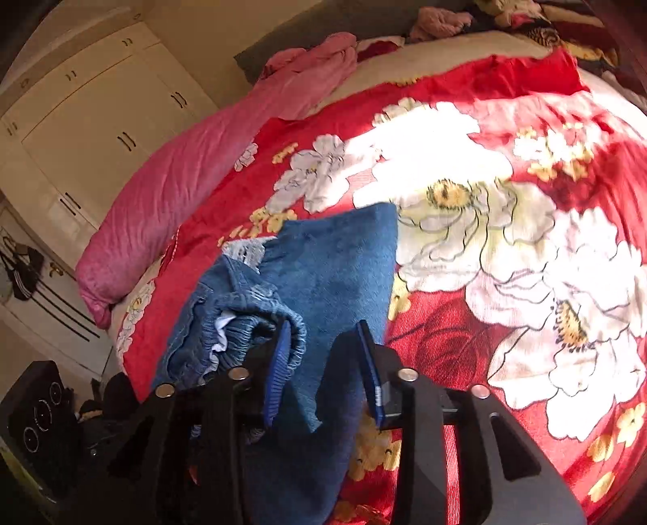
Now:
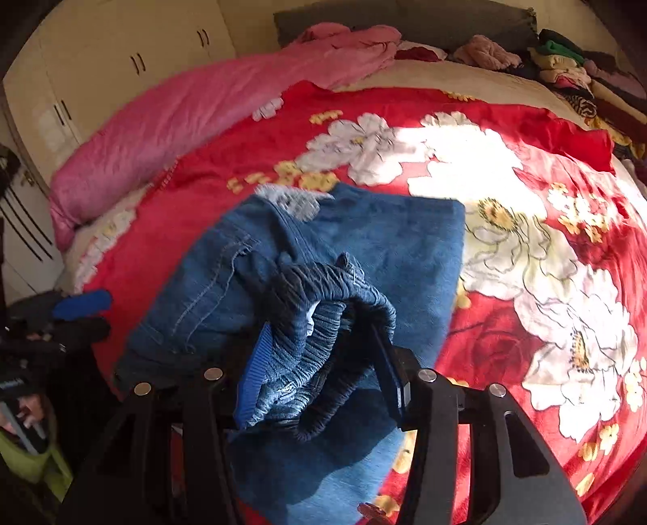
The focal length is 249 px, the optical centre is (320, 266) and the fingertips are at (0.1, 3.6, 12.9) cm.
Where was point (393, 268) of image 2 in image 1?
[324, 288]
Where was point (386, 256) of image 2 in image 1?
[317, 278]
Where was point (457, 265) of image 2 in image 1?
[384, 272]
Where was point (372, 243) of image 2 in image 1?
[307, 270]
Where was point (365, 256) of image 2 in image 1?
[303, 283]
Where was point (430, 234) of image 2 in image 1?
[353, 248]
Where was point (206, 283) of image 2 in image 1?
[179, 330]
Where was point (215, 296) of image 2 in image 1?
[182, 337]
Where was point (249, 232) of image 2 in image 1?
[210, 286]
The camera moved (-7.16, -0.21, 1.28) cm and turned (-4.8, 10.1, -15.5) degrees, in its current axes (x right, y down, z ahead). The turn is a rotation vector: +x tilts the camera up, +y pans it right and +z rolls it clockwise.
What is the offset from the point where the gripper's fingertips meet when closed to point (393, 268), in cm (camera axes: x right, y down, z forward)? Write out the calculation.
Same point in image 1: (324, 288)
Lens distortion: small
With the camera's turn undone = (324, 288) rotated by (4.8, -10.1, 15.5) degrees = (277, 262)
Shift in x = 277 - 393 = -116 px
Pixels from centre = 277 - 320 = -43 px
Depth = (focal length × move right - pixels from centre × move ahead) / shift = (249 × (-7.16) - (-43) × 1.28) / (-116) = (-1782.84 - (-55.04)) / (-116) = -1727.8 / (-116) = 14.9 cm
Right of the camera ≈ 4.5 cm
Down from the camera ≈ 0.1 cm
Offset = (right, down, depth) - fingertips = (4.5, 0.1, 14.9) - (0.1, 3.6, 12.9) = (4.4, -3.5, 2.0) cm
Between the fingers? no
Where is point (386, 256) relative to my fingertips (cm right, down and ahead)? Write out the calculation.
Same point in image 1: (317, 278)
Lens distortion: small
With the camera's turn undone = (317, 278) rotated by (4.8, -10.1, 15.5) degrees = (273, 250)
Shift in x = 273 - 386 = -113 px
Pixels from centre = 273 - 320 = -47 px
Depth = (focal length × move right - pixels from centre × move ahead) / shift = (249 × (-7.16) - (-47) × 1.28) / (-113) = (-1782.84 - (-60.16)) / (-113) = -1722.68 / (-113) = 15.2 cm
Right of the camera = (x - centre x) × depth / focal length = (386 - 320) × 15.2 / 249 = 4.0 cm
Down from the camera = (y - centre y) × depth / focal length = (256 - 266) × 15.2 / 249 = -0.6 cm
Offset = (right, down, depth) - fingertips = (4.0, -0.6, 15.2) - (0.1, 3.6, 12.9) = (3.9, -4.2, 2.3) cm
Between the fingers? no
